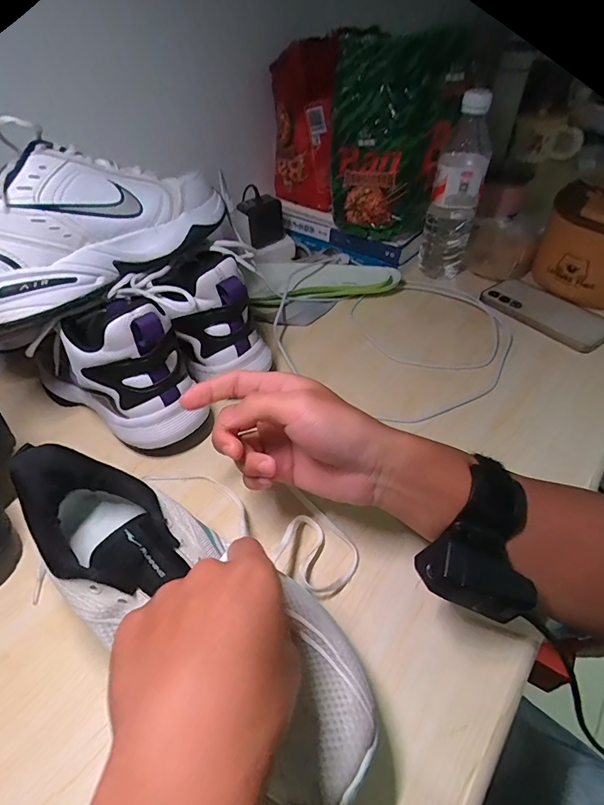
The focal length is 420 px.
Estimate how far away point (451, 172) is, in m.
0.558
